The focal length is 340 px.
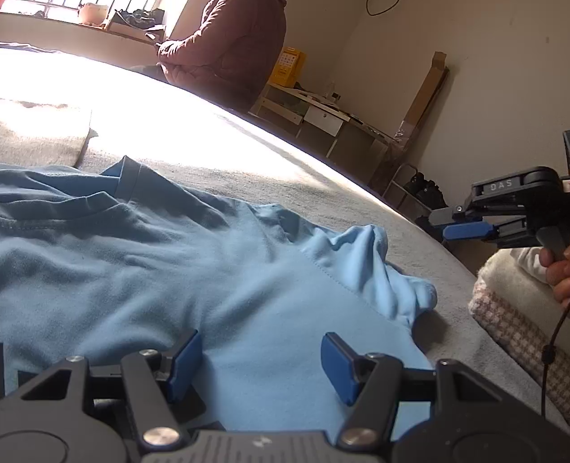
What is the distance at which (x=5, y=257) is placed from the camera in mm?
118

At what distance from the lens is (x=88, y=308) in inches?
5.13

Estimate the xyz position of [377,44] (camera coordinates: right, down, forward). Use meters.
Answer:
(0.689, -1.376, 2.126)

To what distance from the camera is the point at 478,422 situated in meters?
0.06

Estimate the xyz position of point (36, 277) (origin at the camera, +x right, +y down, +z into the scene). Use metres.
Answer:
(-0.115, 0.019, 0.124)

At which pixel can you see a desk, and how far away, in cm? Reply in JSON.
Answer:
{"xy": [316, 119], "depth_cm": 184.5}

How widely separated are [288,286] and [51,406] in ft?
0.60

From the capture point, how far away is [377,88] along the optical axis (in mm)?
2113

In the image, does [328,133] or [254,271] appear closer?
[254,271]

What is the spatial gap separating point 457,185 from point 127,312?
1.89 meters

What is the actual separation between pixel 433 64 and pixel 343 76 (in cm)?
74.8

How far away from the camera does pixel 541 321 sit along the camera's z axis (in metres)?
0.31

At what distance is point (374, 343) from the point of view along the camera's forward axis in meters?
0.20

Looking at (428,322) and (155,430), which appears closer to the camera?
(155,430)

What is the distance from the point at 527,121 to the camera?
4.572 ft

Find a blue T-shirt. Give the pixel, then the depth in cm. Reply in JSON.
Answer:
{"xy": [122, 268], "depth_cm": 16.9}

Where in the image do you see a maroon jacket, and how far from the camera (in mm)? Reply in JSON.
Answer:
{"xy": [231, 43], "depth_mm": 1048}

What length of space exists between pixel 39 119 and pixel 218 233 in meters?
0.25

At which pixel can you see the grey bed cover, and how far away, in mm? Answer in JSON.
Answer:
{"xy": [212, 155], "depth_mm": 447}

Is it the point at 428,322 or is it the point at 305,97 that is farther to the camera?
the point at 305,97

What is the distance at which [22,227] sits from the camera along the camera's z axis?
14.5 centimetres

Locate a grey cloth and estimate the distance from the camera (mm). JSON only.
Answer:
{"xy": [11, 132], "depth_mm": 233}
